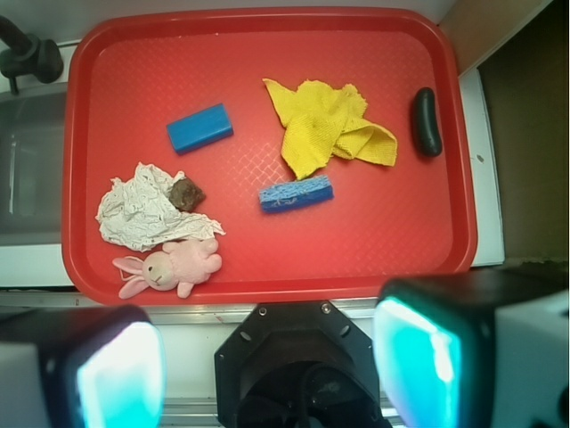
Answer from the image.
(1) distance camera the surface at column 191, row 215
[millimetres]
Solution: 276 millimetres.
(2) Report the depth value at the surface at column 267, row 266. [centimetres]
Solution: 28.2 centimetres.
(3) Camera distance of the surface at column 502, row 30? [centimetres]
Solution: 22.3 centimetres.
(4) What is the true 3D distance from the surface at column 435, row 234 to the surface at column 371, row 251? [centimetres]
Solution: 7.0 centimetres.
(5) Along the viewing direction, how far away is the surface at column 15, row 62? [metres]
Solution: 0.264 metres.
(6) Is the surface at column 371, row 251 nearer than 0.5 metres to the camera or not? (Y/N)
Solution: Y.
